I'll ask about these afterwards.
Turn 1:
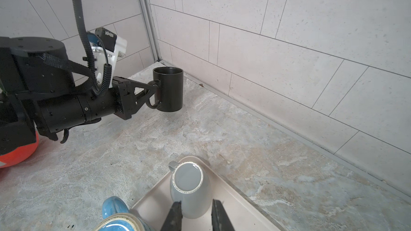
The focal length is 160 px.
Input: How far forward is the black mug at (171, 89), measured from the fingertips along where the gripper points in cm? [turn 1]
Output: approximately 32.6 cm
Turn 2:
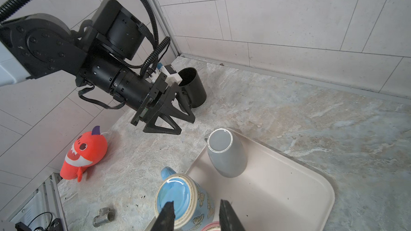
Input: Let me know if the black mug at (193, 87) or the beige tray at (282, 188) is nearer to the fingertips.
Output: the beige tray
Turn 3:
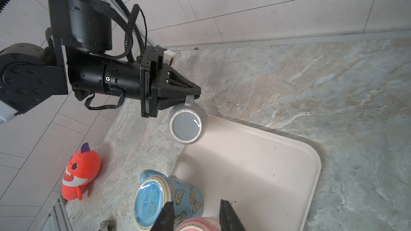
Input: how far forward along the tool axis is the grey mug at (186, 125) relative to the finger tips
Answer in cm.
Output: approximately 16.5 cm
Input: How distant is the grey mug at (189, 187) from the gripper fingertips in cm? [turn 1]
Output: approximately 16.2 cm
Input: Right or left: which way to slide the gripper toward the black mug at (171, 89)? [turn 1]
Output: left
